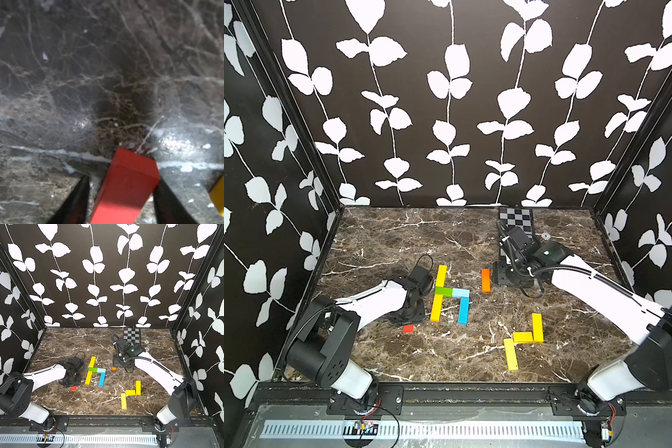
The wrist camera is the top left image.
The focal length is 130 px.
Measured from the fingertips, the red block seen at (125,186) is 0.7 inches away.
